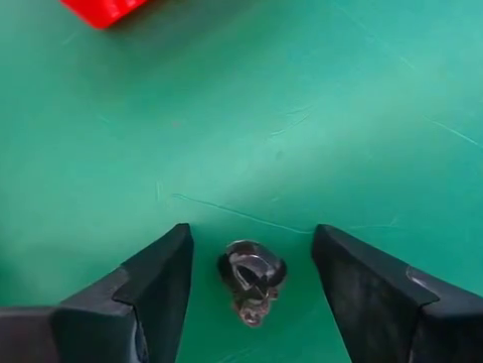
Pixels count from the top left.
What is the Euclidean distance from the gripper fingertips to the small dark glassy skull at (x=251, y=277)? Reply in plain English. Measured at the fingertips, my distance to the small dark glassy skull at (x=251, y=277) is 1.4 centimetres.
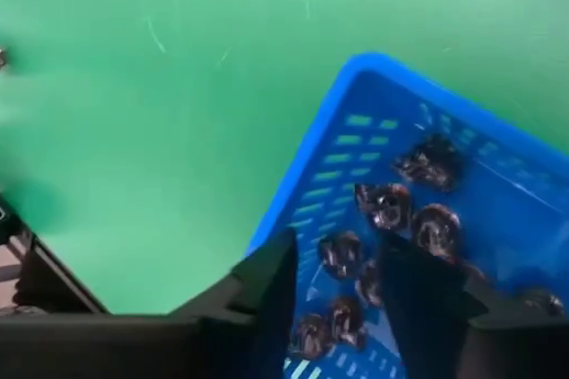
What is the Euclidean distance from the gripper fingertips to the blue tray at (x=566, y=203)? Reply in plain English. Measured at the fingertips, my distance to the blue tray at (x=566, y=203) is 8.1 centimetres.
